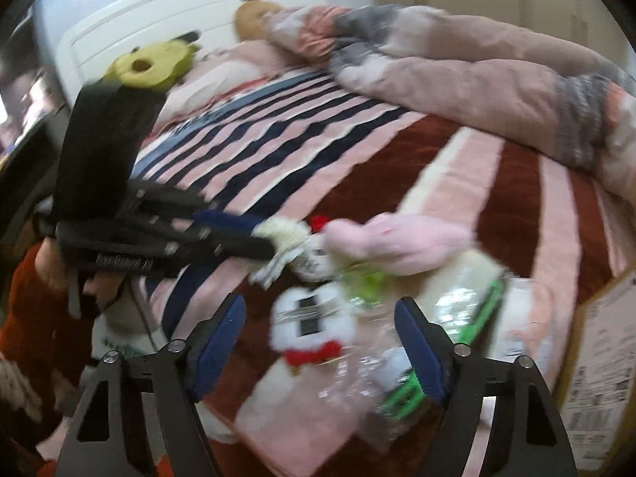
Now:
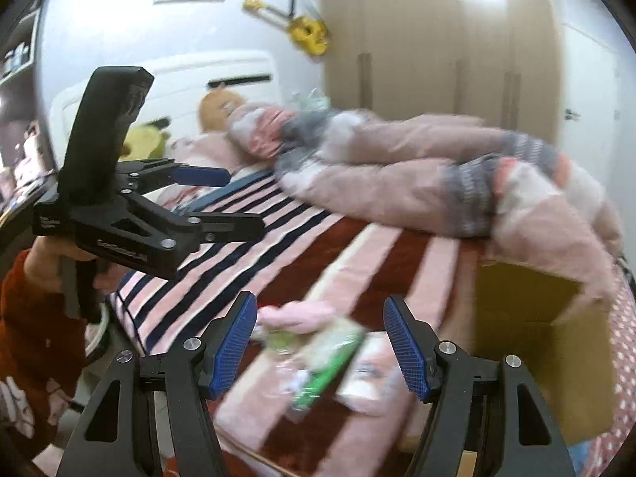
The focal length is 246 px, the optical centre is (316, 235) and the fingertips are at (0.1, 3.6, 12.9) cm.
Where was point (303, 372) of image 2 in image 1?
[404, 352]
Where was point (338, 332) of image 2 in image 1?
[468, 273]
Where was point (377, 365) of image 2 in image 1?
[528, 342]
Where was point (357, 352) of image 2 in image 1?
[498, 316]
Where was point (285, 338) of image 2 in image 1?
[373, 283]
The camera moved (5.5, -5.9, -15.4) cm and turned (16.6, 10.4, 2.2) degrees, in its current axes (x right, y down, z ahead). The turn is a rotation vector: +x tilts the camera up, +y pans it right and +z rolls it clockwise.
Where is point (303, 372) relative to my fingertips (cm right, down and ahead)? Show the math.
Same point in image 1: (404, 352)
Lens distortion: too large to triangulate
Depth ~ 27.7 cm
Right of the camera ~ -1.6 cm
Down from the camera ~ 17.4 cm
From the fingertips = (right, down, depth) - fingertips = (-1.6, 17.4, 27.7) - (0.1, 3.6, 12.9) = (-1.7, 13.8, 14.8) cm
Between the fingers? no
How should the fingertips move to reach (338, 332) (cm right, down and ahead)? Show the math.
Same point in image 1: (468, 273)
Lens distortion: too large to triangulate
Depth ~ 30.7 cm
Right of the camera ~ 2.9 cm
Down from the camera ~ 12.8 cm
From the fingertips = (right, down, depth) - fingertips = (2.9, 12.8, 30.7) - (0.1, 3.6, 12.9) = (2.8, 9.2, 17.8) cm
Between the fingers? no
